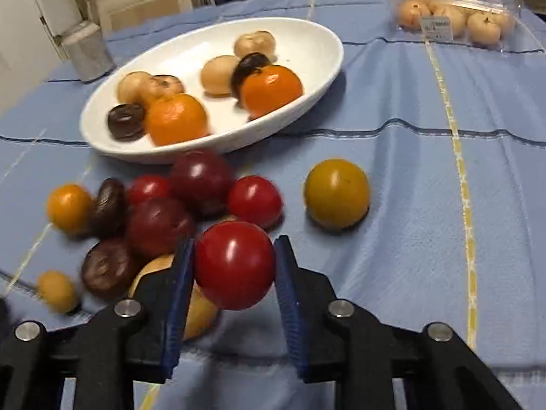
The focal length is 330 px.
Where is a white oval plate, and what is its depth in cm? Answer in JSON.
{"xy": [308, 48], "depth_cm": 32.0}
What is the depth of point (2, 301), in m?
0.169
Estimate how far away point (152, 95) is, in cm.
29.2
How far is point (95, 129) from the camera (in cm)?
29.0
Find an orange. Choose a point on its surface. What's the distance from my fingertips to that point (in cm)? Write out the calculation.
Where the fingertips would meet: pixel (235, 255), depth: about 12.9 cm
Orange: pixel (179, 119), depth: about 23.2 cm
Forward = object depth - fingertip depth = 23.2 - 12.9 = 10.3 cm
Right of the fingertips: about -3.9 cm
Down from the fingertips: about -6.8 cm
Straight-line distance = sqrt(forward^2 + right^2 + down^2) = sqrt(10.3^2 + (-3.9)^2 + (-6.8)^2) = 12.9 cm
